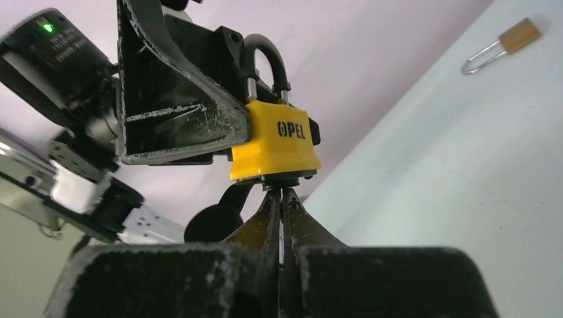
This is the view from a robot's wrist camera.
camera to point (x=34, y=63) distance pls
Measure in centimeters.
19.5
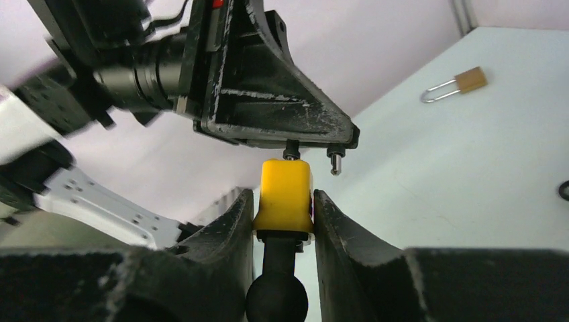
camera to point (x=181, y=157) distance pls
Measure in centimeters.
74.2
